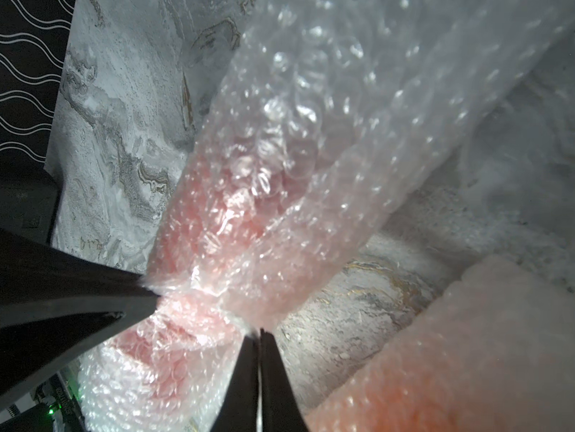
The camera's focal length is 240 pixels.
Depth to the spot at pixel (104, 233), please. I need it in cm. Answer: 26.9
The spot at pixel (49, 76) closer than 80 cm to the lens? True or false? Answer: true
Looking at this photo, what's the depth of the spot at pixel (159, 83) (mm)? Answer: 225
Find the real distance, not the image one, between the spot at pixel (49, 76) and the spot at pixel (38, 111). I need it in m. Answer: 0.056
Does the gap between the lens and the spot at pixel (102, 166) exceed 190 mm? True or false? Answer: true
